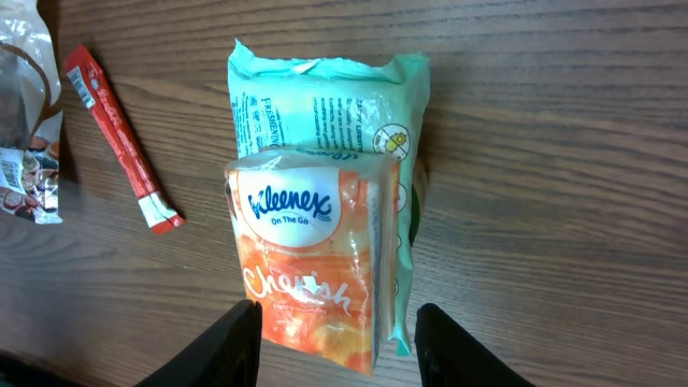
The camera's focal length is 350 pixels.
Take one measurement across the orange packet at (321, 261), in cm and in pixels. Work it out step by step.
True size ≈ 5.3 cm
Opposite edges: (239, 260), (393, 262)
Size in pixels = √((393 - 239)² + (262 - 260)²) = 154 px
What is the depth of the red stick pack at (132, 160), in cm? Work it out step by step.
True size ≈ 15.8 cm
Opposite edges: (73, 52), (170, 230)
Size in pixels = √((170 - 73)² + (230 - 52)²) = 203 px
Depth = focal length × true size / size in pixels = 350 × 15.8 / 203 = 27.2 cm
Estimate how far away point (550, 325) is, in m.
0.229
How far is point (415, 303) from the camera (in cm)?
25.4
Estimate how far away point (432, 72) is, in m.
0.205
